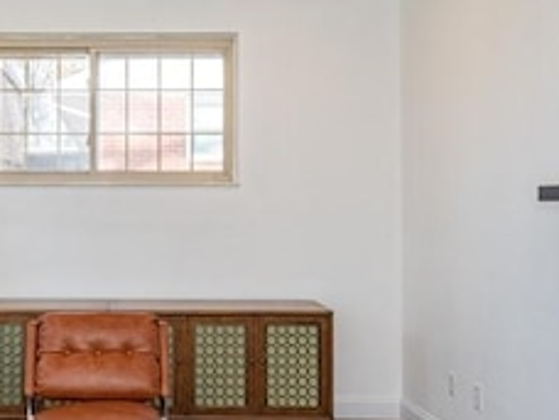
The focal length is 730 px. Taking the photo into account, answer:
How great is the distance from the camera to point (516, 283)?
3.75m

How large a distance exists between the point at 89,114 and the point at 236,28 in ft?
3.70

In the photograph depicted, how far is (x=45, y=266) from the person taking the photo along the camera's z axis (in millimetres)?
4626

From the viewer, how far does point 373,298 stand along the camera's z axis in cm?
511

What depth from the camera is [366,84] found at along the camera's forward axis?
5118 millimetres

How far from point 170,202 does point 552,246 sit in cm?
229

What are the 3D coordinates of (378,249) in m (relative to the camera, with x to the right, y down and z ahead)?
(0.61, 0.26, 5.13)

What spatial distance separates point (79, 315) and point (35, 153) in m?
1.64

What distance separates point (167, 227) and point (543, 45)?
2380mm

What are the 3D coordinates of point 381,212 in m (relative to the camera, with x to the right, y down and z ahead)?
(0.62, 0.02, 5.14)

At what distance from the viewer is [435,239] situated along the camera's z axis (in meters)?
4.64

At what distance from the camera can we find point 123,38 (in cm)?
477

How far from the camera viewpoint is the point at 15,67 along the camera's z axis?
4.71 meters

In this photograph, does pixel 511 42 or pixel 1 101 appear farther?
pixel 1 101

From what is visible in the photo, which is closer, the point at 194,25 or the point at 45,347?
the point at 45,347

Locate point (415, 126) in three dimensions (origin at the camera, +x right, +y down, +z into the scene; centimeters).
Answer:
(80, -52, 491)

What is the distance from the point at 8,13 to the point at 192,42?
1237 mm

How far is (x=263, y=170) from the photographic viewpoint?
4.97 m

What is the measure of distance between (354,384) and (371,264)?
0.79 metres

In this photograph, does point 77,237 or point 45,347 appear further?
point 77,237

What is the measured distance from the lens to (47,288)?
15.2 feet
